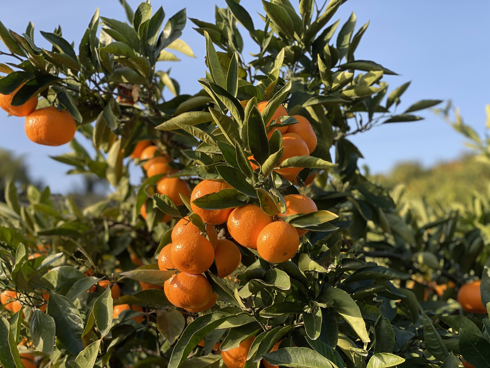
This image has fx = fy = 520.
Any idea how wide the orange fruit at (50, 126) is? Roughly is fine. Spell it out. Sixty-two millimetres.
What would a ruler say the green leaf at (66, 322) is, lengthwise? Roughly is fine. Spell it out. Ninety-five millimetres.
distance camera the green leaf at (66, 322)
Roughly is fine. Spell it out. Five hundred seventy-two millimetres.
